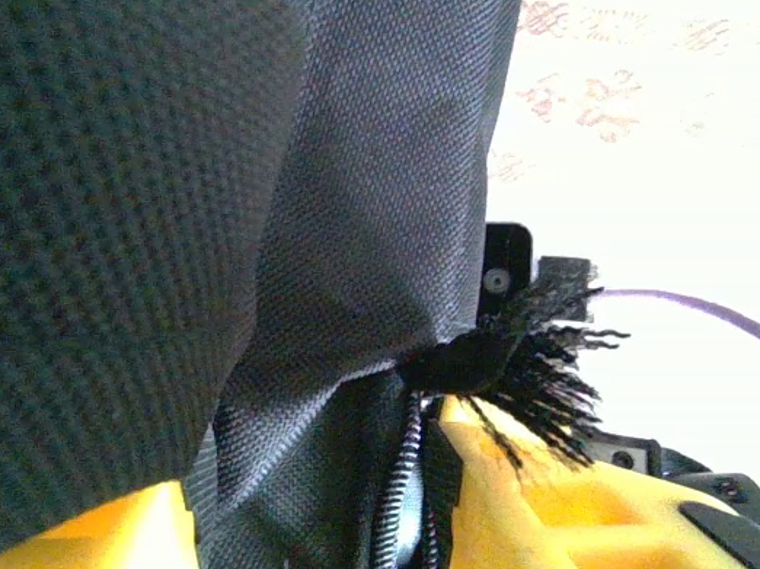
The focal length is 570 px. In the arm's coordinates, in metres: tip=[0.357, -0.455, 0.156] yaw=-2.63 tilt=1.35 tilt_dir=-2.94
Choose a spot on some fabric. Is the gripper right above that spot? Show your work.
Fabric: pixel (130, 130)
Spot straight below the gripper: (287, 440)
Error right in the picture ≈ -0.004 m
Error up in the picture ≈ 0.062 m
Picture right, in the arm's axes = (cos(yaw), sin(yaw)) = (cos(-2.63), sin(-2.63)) = (-0.872, -0.490)
Picture up, in the arm's axes = (-sin(yaw), cos(yaw)) = (0.490, -0.872)
Move = error right × picture right + error up × picture up = -0.004 × (-0.872, -0.490) + 0.062 × (0.490, -0.872) = (0.034, -0.052) m
Goal = tip + move = (0.357, -0.455) + (0.034, -0.052) = (0.391, -0.507) m
Distance to move = √(0.034² + (-0.052)²) = 0.062 m
Lined up (within 0.02 m)? 0.062 ≥ 0.02, so no
